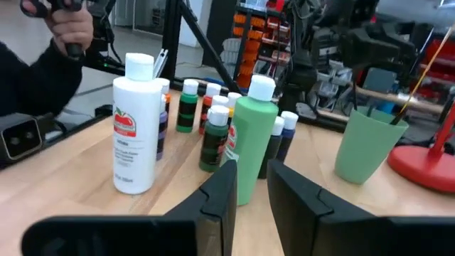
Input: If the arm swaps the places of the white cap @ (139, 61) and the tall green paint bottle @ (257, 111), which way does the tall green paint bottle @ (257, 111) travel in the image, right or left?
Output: left
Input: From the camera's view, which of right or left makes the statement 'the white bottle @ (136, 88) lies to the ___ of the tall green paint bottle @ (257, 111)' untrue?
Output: right
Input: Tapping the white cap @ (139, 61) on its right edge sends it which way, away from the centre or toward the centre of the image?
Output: away from the centre
